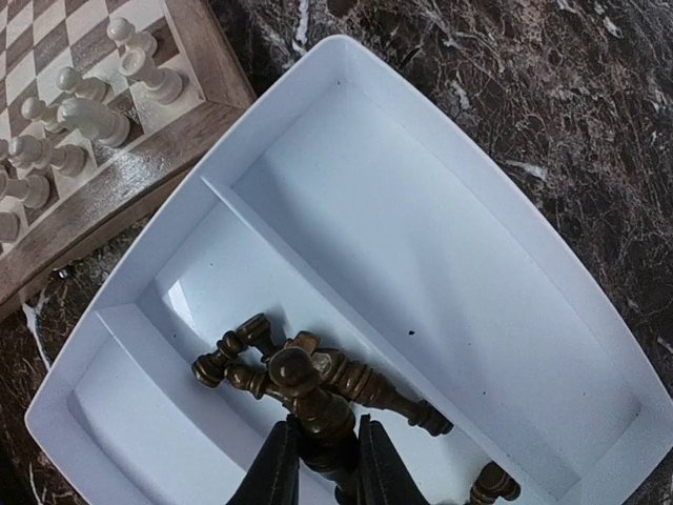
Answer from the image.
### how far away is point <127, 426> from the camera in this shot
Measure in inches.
6.7 inches

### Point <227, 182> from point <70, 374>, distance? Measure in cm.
13.9 centimetres

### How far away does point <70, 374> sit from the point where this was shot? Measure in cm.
15.8 centimetres

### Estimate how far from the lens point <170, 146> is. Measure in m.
0.144 metres

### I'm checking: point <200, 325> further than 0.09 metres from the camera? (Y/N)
Y

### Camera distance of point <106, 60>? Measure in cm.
14.8 centimetres

